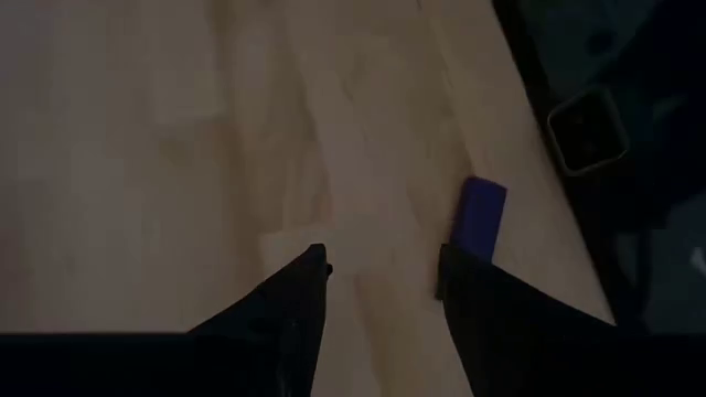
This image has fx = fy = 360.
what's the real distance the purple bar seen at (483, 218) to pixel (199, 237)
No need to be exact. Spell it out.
Seven inches.
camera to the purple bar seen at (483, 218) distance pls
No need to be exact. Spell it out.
Eight inches.
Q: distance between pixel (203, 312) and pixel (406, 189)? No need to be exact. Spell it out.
Five inches.
